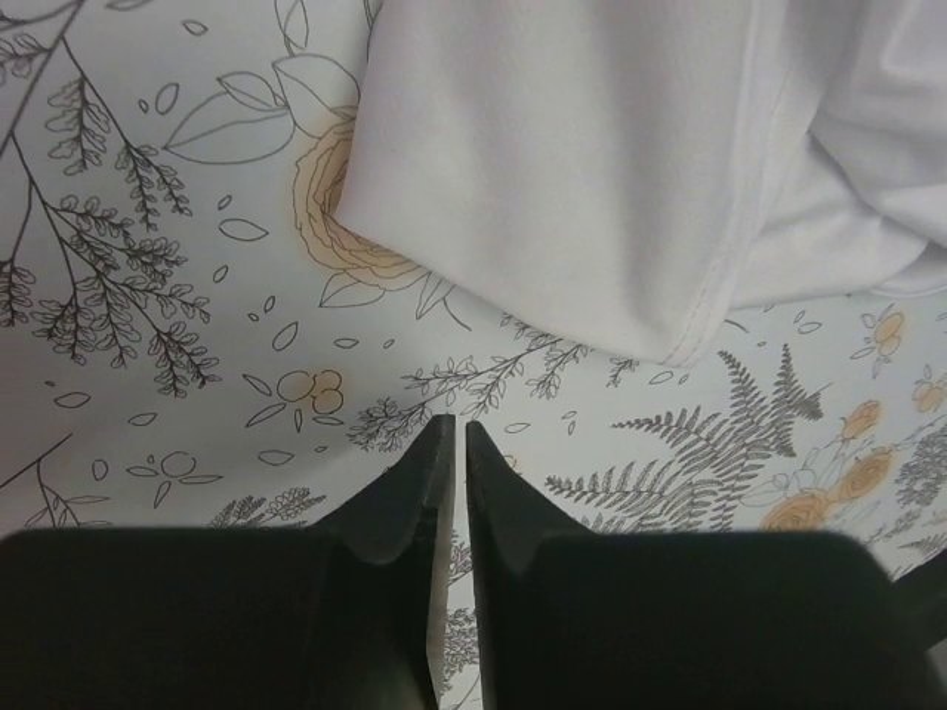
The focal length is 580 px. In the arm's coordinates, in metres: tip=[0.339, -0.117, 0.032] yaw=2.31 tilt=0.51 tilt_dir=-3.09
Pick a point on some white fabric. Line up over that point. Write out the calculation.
White fabric: pixel (629, 170)
Spot straight below the gripper: (436, 396)
Gap right in the image ≈ 0.037 m
Gap up in the image ≈ 0.063 m
Image right, in the arm's axes = (cos(yaw), sin(yaw)) = (cos(2.31), sin(2.31)) = (-0.674, 0.739)
Image up, in the arm's axes = (-sin(yaw), cos(yaw)) = (-0.739, -0.674)
Move = gap right × image right + gap up × image up = 0.037 × (-0.674, 0.739) + 0.063 × (-0.739, -0.674) = (-0.071, -0.015) m
New position = tip + move = (0.339, -0.117) + (-0.071, -0.015) = (0.268, -0.132) m
Length of the move = √((-0.071)² + (-0.015)²) = 0.073 m
Lined up already (within 0.02 m)? 0.073 ≥ 0.02, so no
